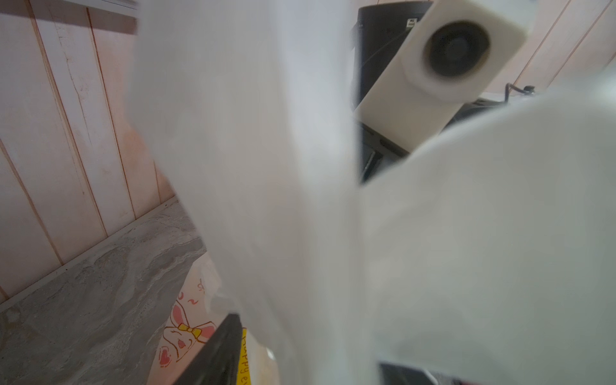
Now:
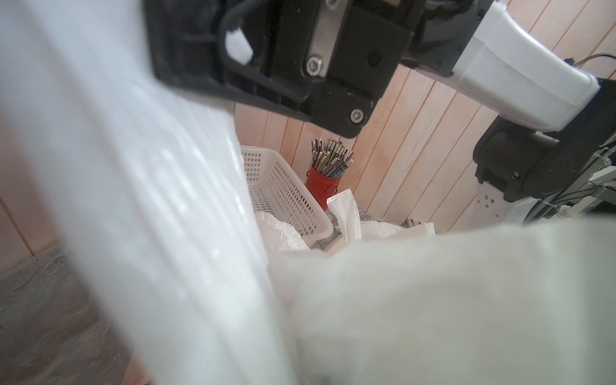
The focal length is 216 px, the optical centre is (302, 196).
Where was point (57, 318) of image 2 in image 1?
[84, 324]
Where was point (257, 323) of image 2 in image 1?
moved
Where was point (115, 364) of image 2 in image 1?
[137, 370]
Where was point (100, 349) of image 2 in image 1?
[123, 356]
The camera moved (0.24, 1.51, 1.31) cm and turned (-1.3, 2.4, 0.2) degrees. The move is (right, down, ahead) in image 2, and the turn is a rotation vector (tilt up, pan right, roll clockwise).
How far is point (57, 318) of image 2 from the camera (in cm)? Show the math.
In image 1: (84, 324)
Lens distortion: small, but non-square pixels can throw off triangulation
Estimated depth ≈ 28.7 cm
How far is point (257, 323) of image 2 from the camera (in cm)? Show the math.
In image 1: it moved, so can't triangulate
Estimated depth ≈ 7.1 cm
